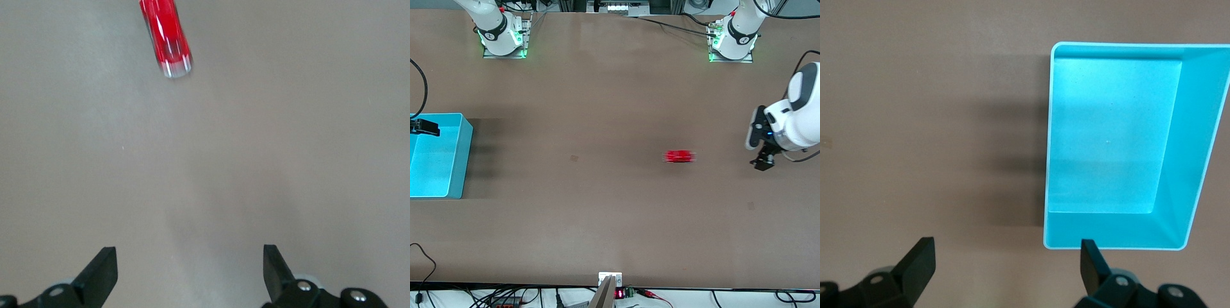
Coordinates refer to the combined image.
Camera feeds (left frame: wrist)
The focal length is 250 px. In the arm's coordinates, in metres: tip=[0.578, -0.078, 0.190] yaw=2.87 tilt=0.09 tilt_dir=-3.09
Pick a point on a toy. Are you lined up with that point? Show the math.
Toy: at (166, 37)
Going straight down, the gripper lands at: (188, 191)
Error right in the picture: about -0.026 m
Error up in the picture: about 0.211 m
Picture right, in the arm's axes = (cos(yaw), sin(yaw)) = (cos(2.87), sin(2.87)) = (-0.963, 0.268)
Picture up, in the arm's axes = (-sin(yaw), cos(yaw)) = (-0.268, -0.963)
Move = error right * picture right + error up * picture up = -0.026 * (-0.963, 0.268) + 0.211 * (-0.268, -0.963) = (-0.032, -0.210) m
Goal = tip + move = (0.578, -0.078) + (-0.032, -0.210) = (0.546, -0.288) m
Length of the move = sqrt((-0.032)^2 + (-0.210)^2) = 0.212 m
Lined up (within 0.02 m)? 0.212 >= 0.02, so no
